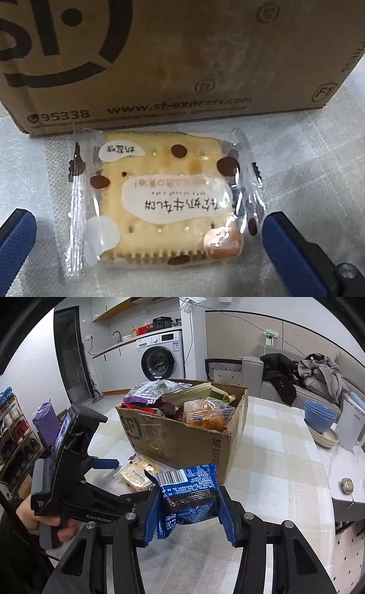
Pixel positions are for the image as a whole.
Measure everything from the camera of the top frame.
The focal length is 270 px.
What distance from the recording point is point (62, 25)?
97 mm

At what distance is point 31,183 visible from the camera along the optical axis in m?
0.149

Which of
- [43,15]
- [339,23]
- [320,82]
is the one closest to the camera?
[43,15]

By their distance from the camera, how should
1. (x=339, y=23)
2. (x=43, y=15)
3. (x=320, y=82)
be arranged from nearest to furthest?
(x=43, y=15)
(x=339, y=23)
(x=320, y=82)

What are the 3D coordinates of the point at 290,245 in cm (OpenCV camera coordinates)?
(4.3, 3.8, 9.8)

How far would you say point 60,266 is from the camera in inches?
5.04

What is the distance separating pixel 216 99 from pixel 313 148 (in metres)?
0.090

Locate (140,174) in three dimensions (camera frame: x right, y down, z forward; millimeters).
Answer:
(-21, 13, 137)

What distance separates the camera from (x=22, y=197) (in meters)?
0.143

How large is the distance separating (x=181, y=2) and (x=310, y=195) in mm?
147

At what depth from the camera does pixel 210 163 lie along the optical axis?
14.8 centimetres

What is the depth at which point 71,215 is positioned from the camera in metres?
0.141

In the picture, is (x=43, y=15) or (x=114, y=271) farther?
(x=114, y=271)

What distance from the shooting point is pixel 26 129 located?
6.04 inches

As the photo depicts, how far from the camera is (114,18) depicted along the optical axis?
0.101 m

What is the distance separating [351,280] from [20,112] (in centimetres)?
17.6

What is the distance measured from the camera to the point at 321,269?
7.8cm

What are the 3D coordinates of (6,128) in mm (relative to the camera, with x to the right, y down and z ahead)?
(-123, -14, 165)

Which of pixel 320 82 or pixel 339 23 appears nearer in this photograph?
pixel 339 23

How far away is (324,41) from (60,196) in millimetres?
182

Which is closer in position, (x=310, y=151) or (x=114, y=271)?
(x=114, y=271)

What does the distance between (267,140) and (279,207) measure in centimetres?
5.0
